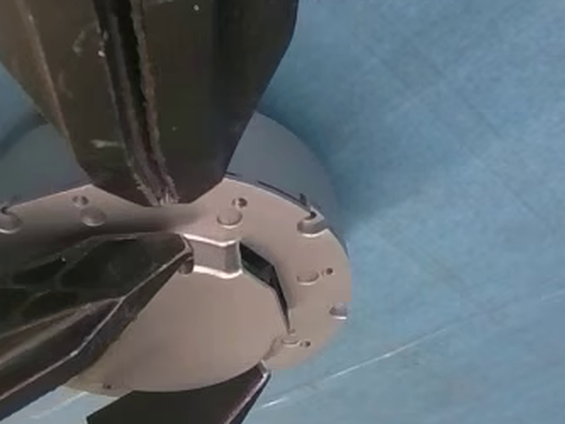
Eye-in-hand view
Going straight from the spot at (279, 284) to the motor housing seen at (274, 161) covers 30 millimetres.
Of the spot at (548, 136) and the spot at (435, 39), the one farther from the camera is the spot at (548, 136).
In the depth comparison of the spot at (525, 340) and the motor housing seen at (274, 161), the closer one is the motor housing seen at (274, 161).
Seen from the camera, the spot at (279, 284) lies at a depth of 155 millimetres.
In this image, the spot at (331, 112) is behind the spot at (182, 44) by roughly 106 millimetres.
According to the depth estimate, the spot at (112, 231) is 138 millimetres from the camera.
